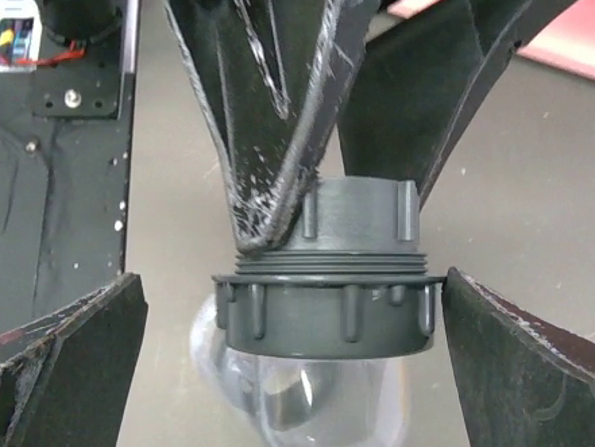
Is the spot at x=552, y=97 farther from the camera than the spot at x=319, y=201? yes
Need the camera-distance difference: the spot at x=2, y=177 minus the spot at x=247, y=54. [metres] 0.280
Give me the depth of the spot at x=580, y=112. [metres] 0.493
Which sits in front relative to the camera, the spot at x=548, y=376 or the spot at x=251, y=153? spot at x=548, y=376
So how far is the spot at x=2, y=177 from the spot at x=580, y=112 (metres)? 0.515
How far are the spot at x=319, y=201 and the spot at x=548, y=376 from each other (metres)? 0.068
